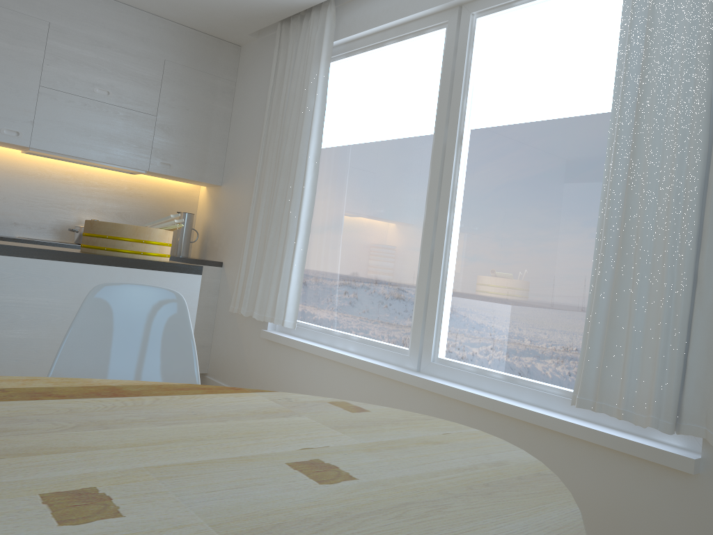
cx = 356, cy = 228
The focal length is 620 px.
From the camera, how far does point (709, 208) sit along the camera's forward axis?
79.4 inches

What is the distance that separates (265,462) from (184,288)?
1876mm

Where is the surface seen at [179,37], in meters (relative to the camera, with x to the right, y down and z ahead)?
(-1.35, -1.45, 4.68)

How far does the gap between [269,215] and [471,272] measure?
5.42 ft

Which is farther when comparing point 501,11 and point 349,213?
point 349,213

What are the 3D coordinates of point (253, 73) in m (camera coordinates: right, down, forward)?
(-0.80, -1.20, 4.78)

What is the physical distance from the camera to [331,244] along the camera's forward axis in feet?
12.7

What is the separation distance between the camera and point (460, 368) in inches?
115

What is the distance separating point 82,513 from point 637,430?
2113 mm

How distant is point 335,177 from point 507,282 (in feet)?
4.94

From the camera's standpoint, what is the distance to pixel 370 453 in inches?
39.0

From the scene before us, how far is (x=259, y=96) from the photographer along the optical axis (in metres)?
4.66

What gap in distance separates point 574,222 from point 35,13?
3.64 m

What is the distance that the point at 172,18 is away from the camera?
15.1 feet

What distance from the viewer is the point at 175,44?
15.3ft

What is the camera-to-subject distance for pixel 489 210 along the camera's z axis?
2951mm

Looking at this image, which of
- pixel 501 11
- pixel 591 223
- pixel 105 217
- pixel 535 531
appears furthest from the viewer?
pixel 105 217

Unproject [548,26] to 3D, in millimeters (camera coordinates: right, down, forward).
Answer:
(882, -931, 2834)

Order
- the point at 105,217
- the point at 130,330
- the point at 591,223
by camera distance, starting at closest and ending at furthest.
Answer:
the point at 130,330 → the point at 591,223 → the point at 105,217

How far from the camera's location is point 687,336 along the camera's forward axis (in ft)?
6.77

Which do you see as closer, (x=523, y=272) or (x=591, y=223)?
(x=591, y=223)

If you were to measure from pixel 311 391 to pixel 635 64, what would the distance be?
2462 mm

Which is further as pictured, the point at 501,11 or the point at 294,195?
the point at 294,195
